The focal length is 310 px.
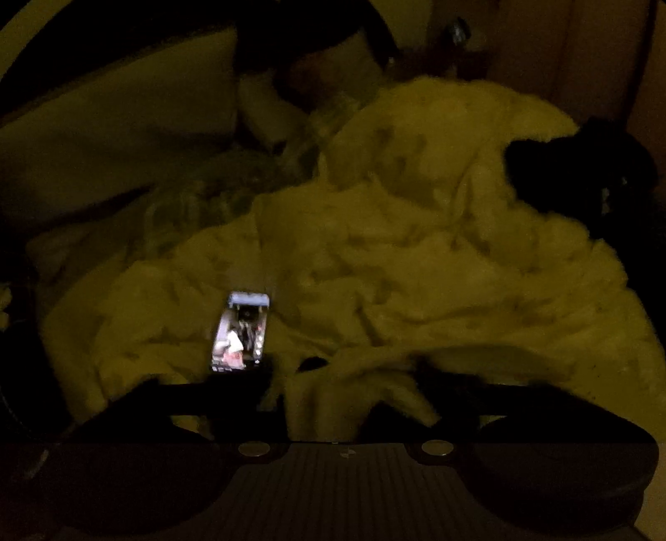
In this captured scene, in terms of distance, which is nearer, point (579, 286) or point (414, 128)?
point (579, 286)

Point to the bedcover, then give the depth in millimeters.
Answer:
[417,250], 441 millimeters

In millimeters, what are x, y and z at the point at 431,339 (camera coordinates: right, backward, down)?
(128, -384, 89)

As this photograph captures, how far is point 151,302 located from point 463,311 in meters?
0.43

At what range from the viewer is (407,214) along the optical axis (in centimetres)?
46.9

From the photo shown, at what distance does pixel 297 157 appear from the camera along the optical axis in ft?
2.00

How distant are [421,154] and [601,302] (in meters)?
0.39

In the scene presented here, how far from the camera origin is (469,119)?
0.51 m

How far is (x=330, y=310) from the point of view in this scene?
392mm

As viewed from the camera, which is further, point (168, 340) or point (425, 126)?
point (425, 126)

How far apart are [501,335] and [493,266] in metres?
0.11

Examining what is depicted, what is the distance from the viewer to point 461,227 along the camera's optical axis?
461 millimetres

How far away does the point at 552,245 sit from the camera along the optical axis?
1.293ft

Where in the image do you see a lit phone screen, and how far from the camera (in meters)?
(240, 333), 0.406 meters

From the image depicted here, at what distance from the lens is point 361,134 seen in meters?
0.56

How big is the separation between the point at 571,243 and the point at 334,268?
1.247ft

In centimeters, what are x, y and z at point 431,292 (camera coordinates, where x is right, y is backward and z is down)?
(13.3, -40.6, 2.9)

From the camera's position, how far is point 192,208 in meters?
0.54
